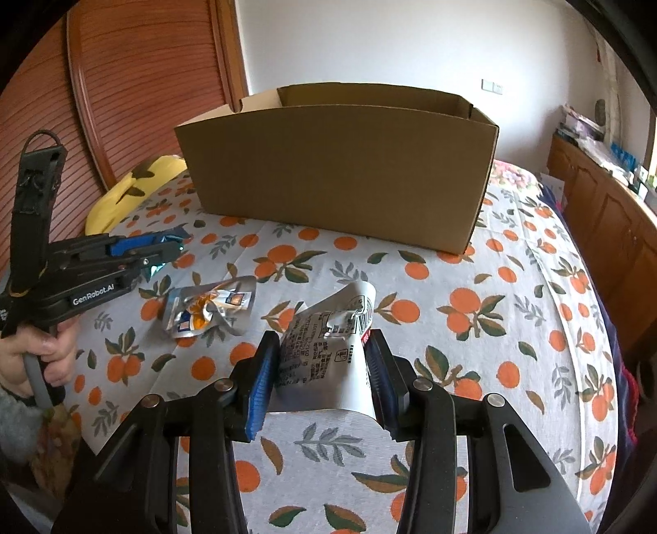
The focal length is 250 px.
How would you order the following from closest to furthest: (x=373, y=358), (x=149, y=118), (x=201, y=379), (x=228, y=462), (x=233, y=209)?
(x=228, y=462) < (x=373, y=358) < (x=201, y=379) < (x=233, y=209) < (x=149, y=118)

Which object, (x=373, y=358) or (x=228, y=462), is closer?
(x=228, y=462)

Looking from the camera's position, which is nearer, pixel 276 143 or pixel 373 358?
pixel 373 358

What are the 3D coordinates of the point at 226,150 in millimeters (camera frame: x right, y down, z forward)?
(-91, -116, 209)

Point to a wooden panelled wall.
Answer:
(135, 82)

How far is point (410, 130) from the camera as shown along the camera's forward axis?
0.476 ft

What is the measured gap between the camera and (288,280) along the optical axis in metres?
0.205

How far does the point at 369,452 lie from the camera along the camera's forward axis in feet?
0.363

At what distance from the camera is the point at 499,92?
112.0 centimetres

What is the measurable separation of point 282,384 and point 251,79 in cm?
239.2

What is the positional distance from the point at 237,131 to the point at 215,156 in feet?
0.143

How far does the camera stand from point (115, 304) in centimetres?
19.8

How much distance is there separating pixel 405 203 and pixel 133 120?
889 millimetres

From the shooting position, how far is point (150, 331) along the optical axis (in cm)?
17.5

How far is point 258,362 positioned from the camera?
87mm

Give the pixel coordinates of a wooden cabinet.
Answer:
[607, 205]

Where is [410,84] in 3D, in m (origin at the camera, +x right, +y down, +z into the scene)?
(0.644, -1.353, 1.371)

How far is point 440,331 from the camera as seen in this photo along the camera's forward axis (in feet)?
0.522

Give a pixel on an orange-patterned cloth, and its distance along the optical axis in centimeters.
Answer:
(472, 312), 16.6 centimeters

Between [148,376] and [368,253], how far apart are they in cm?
21.0
